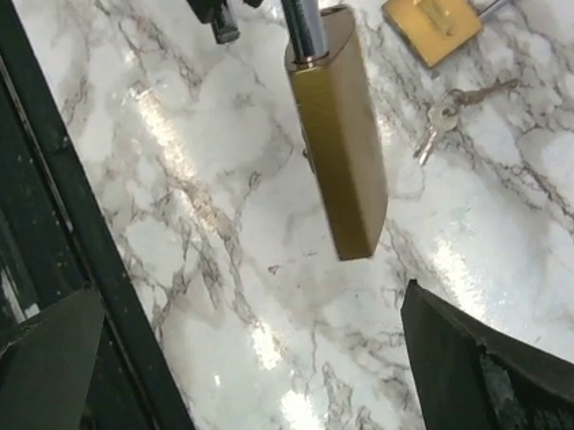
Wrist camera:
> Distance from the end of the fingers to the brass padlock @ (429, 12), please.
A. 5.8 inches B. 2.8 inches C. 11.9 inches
C
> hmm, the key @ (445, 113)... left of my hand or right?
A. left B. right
B
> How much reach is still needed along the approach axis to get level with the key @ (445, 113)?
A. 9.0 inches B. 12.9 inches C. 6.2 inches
A
